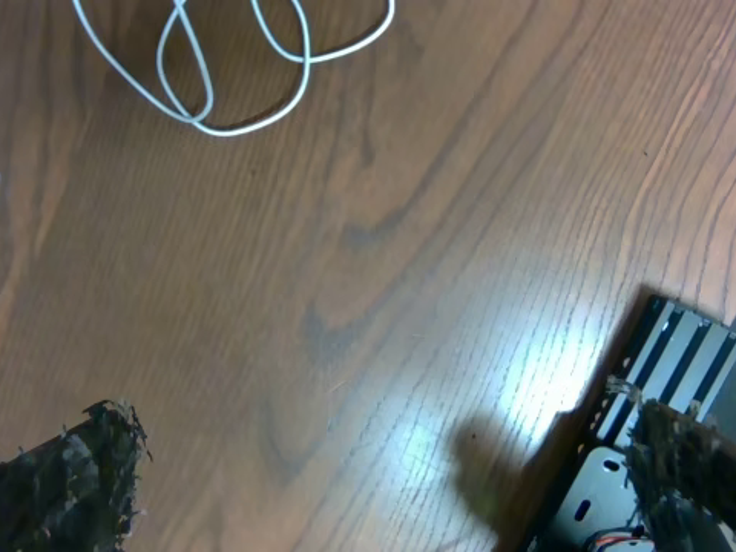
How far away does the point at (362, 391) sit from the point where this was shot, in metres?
Its depth is about 0.346 m.
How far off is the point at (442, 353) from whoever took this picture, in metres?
That's 0.342 m.
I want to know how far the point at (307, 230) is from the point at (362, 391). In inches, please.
They're about 4.6 in apart.
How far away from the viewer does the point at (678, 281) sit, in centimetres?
It's roughly 33.6 cm from the lens.
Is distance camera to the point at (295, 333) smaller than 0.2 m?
No
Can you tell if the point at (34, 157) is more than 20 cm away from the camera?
Yes
